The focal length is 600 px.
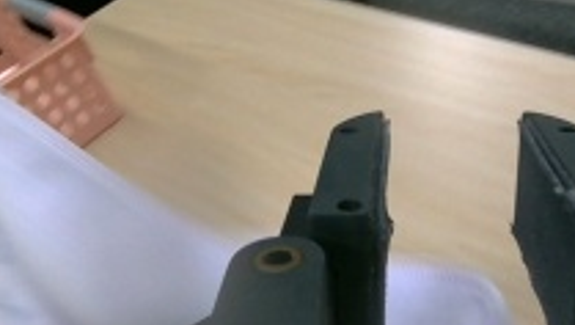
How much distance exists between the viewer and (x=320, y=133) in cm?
42.9

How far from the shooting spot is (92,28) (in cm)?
66.2

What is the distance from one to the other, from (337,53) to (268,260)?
434 mm

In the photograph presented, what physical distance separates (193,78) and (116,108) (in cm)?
6.6

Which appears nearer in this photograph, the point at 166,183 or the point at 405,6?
the point at 166,183

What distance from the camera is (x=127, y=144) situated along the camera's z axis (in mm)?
495

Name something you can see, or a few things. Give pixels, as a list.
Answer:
- towel (67, 210)

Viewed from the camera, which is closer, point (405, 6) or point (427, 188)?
point (427, 188)

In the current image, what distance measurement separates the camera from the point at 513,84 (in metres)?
0.398

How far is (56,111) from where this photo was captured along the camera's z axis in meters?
0.482

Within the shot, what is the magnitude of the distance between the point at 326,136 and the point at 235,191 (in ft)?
0.239

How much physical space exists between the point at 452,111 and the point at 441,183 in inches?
2.56

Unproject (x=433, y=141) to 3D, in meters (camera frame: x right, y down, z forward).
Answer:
(0.096, -0.013, 0.386)

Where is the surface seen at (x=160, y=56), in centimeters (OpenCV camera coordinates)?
(-11.3, -9.9, 57.7)

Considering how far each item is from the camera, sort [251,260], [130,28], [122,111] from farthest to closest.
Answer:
[130,28], [122,111], [251,260]

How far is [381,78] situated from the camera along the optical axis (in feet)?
1.476

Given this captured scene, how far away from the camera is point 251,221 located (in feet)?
1.285

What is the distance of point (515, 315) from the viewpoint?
11.24 inches
